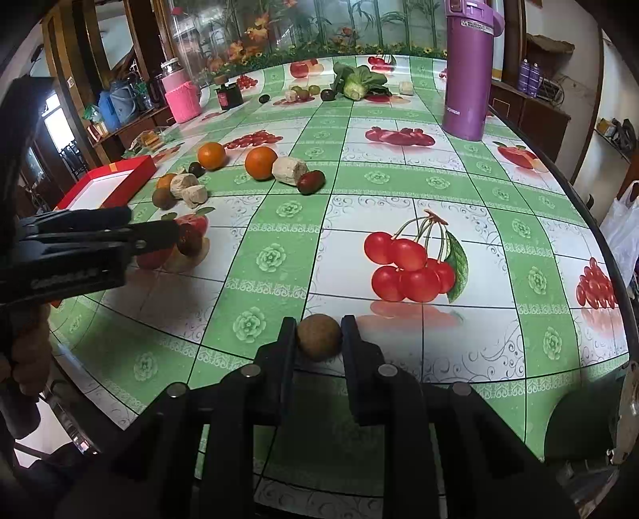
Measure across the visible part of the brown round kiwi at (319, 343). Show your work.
Actual span ~ 2.4 cm
Endpoints: (319, 313), (319, 362)
Apparent span = 362 - 313 = 49 px
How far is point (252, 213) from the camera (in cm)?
19.3
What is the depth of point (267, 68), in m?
0.501
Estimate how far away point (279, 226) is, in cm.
17.9
